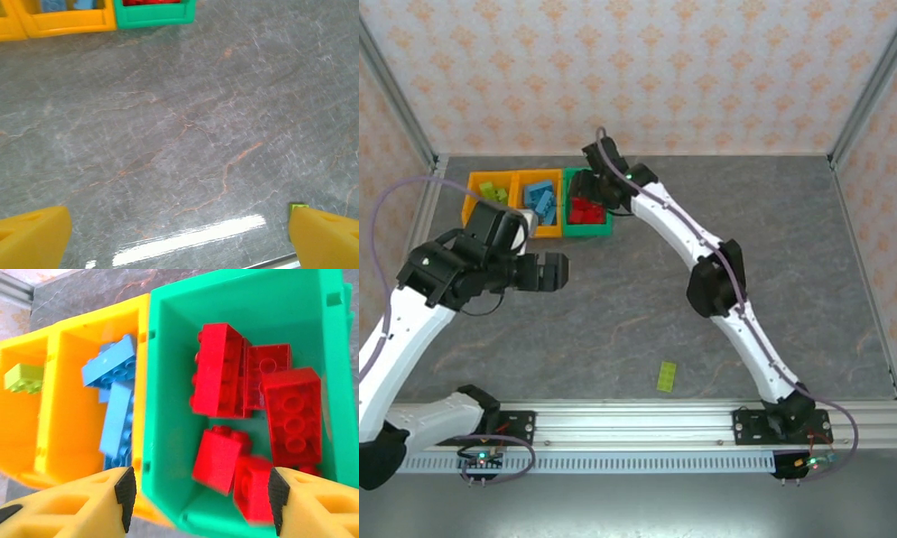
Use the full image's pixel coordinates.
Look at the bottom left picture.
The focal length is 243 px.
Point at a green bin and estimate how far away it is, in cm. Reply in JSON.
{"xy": [155, 396], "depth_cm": 16.0}
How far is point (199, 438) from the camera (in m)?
0.203
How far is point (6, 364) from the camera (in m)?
0.291
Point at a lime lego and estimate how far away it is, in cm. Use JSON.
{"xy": [21, 377], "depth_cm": 25.7}
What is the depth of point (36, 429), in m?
0.316
